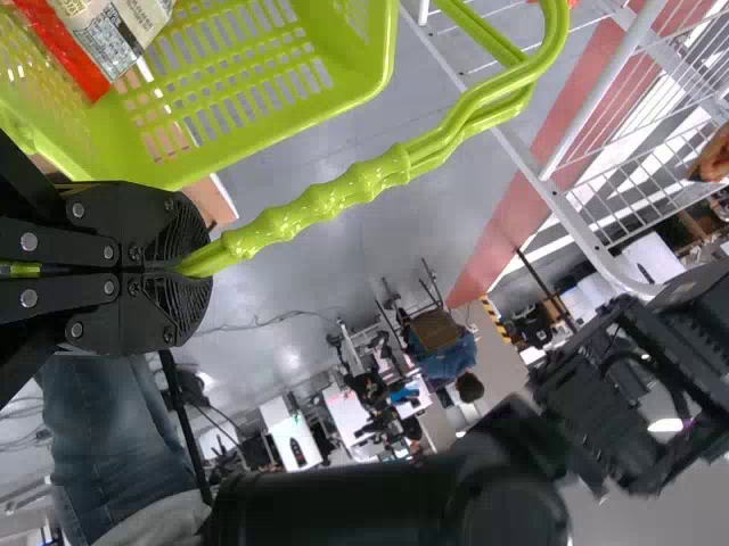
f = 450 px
The surface at (238, 17) appears at a camera distance of 14.5 inches.
The camera depth at the surface at (156, 51) is 14.0 inches.
Between the surface at (242, 241) and the surface at (423, 529), the greater distance from the camera belongs to the surface at (423, 529).
Between the surface at (319, 38) and the surface at (267, 91), the distance is 2.4 inches.
In this image, the depth of the surface at (319, 38) is roughly 14.2 inches.
Between the surface at (238, 17) and the surface at (279, 120), the distance is 3.9 inches.
Measured in 3D, the distance from the surface at (423, 529) to the surface at (242, 241) is 8.2 inches.
